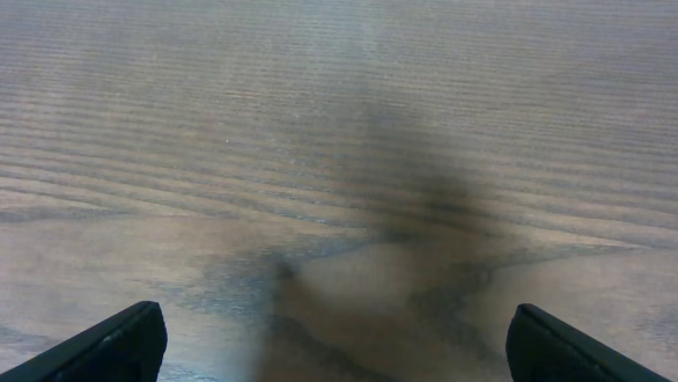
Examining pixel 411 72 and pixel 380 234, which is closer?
pixel 380 234

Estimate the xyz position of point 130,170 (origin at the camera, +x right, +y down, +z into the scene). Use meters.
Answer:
(-0.114, -0.011, 0.201)

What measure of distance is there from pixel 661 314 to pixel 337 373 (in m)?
0.147

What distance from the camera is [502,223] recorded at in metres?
0.188

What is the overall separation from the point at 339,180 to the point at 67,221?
142 mm

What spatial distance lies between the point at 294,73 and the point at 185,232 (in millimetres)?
113

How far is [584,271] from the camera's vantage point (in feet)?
0.582

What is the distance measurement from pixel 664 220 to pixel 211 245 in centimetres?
22.5

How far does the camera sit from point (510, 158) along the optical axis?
0.667 ft

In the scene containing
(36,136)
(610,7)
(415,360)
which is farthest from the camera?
(610,7)

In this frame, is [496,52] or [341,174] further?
[496,52]

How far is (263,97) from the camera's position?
0.222 m

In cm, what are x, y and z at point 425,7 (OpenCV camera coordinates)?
(5.8, -12.4, 25.4)

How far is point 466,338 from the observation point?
0.165 meters

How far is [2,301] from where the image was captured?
17.3cm

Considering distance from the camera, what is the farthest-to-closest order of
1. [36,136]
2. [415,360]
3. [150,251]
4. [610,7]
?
[610,7]
[36,136]
[150,251]
[415,360]

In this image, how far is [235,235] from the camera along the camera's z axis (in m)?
0.186

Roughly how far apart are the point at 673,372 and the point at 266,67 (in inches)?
9.86

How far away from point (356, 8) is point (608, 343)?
0.235 metres

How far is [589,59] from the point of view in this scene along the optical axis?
0.232 m

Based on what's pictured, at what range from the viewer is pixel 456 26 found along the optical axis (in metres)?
0.246

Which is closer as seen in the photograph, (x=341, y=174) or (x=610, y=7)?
(x=341, y=174)

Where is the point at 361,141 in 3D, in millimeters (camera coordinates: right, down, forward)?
(12, -27, 208)
